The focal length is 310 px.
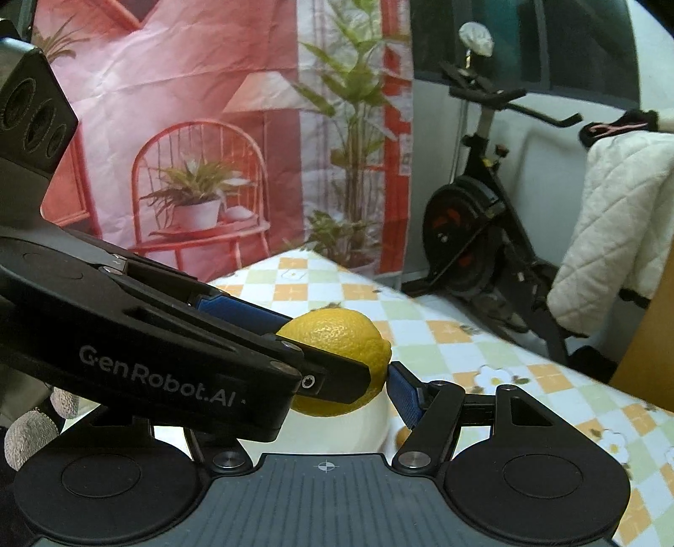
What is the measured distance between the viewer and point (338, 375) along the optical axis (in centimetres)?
11.4

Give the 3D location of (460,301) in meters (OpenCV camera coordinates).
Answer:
(0.593, 0.029, 1.276)

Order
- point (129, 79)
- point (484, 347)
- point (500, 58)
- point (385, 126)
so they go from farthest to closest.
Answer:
1. point (500, 58)
2. point (385, 126)
3. point (129, 79)
4. point (484, 347)

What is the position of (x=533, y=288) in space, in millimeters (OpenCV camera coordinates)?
(666, -22, 837)

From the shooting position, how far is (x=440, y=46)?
1160mm

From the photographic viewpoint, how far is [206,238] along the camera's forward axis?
903 mm

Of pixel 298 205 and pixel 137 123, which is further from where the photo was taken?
pixel 298 205

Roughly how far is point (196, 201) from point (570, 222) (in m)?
1.30

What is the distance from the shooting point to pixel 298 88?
2.483 feet

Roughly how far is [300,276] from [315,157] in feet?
1.67

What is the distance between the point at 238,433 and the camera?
2.87 inches

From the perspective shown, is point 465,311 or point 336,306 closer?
point 336,306

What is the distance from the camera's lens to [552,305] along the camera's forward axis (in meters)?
0.59

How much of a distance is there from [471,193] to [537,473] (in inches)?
46.39

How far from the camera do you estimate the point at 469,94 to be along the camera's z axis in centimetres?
70.4

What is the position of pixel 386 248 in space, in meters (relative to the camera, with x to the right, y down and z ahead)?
(0.228, -0.167, 1.108)

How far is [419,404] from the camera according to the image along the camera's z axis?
97 mm

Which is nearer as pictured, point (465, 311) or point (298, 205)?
point (298, 205)

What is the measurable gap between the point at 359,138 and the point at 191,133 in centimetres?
50.4

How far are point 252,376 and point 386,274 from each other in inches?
44.27

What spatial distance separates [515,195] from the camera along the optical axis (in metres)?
1.12

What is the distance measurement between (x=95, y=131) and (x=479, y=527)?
100.9cm

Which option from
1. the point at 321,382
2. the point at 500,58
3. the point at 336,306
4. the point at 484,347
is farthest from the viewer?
the point at 500,58
